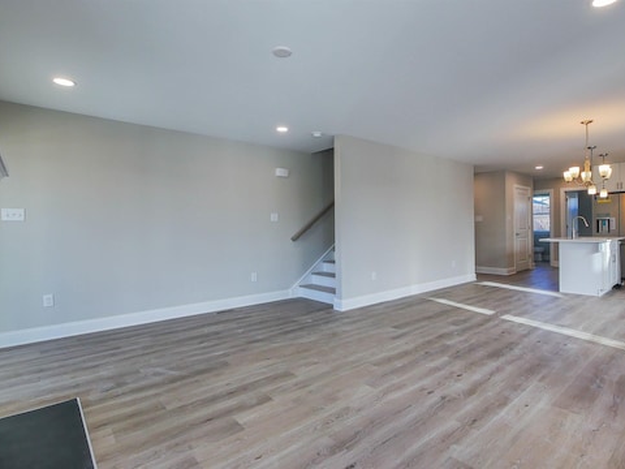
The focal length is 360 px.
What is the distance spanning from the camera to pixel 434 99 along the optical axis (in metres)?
3.52

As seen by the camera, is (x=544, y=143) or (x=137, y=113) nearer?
(x=137, y=113)

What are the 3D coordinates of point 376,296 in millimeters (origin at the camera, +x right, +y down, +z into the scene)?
(977, 925, 5297)

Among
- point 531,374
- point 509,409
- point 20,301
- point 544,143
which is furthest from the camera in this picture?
point 544,143

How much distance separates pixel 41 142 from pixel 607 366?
566cm

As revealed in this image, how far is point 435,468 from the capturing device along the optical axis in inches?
65.5

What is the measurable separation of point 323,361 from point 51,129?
12.1 ft

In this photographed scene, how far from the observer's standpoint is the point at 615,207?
22.6 ft

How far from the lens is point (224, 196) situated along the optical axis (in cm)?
509

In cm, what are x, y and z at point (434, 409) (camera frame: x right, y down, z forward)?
(77, 109, 219)

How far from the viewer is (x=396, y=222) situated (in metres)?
5.63

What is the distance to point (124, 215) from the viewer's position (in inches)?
171

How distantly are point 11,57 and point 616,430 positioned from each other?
467 cm

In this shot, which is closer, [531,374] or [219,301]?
[531,374]

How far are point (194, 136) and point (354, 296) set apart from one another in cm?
307

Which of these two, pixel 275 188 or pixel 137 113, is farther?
pixel 275 188

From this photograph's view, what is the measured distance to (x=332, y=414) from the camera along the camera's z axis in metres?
2.19

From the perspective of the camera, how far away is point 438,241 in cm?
639

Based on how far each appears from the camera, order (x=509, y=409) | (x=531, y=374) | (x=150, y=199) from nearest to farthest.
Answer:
(x=509, y=409) < (x=531, y=374) < (x=150, y=199)

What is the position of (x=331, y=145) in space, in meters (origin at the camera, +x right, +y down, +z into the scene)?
(0.30, -1.37, 5.47)

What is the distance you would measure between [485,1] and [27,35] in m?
2.89

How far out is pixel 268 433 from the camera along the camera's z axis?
2.03 meters

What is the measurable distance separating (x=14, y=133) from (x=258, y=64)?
2.73 metres
